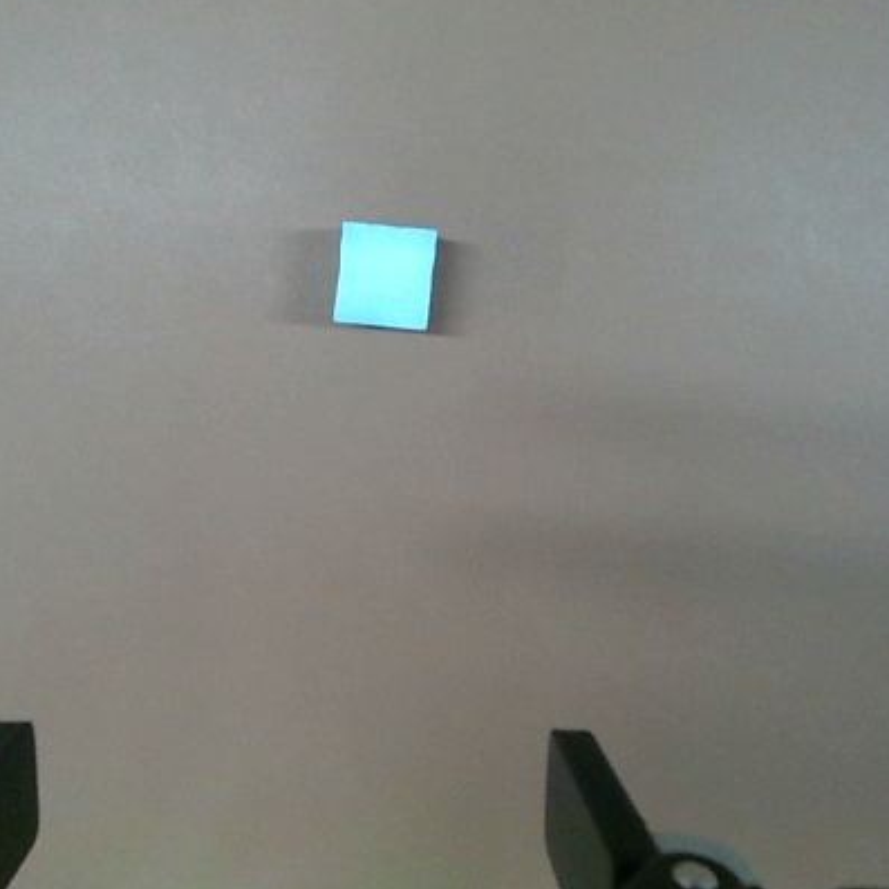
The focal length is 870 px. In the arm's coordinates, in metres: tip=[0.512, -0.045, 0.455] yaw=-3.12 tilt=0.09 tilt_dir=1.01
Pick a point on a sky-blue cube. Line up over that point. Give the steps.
Sky-blue cube: at (388, 260)
Spot straight below the gripper: (364, 434)
Error right in the image ≈ 0.019 m
Error up in the image ≈ 0.118 m
Image right, in the arm's axes = (cos(yaw), sin(yaw)) = (cos(-3.12), sin(-3.12)) = (-1.000, -0.022)
Image up, in the arm's axes = (-sin(yaw), cos(yaw)) = (0.022, -1.000)
Move = error right × image right + error up × image up = 0.019 × (-1.000, -0.022) + 0.118 × (0.022, -1.000) = (-0.016, -0.118) m
Goal = tip + move = (0.512, -0.045) + (-0.016, -0.118) = (0.496, -0.163) m
Distance to move = √((-0.016)² + (-0.118)²) = 0.119 m
Lined up to begin with (within 0.02 m)? 0.119 ≥ 0.02, so no
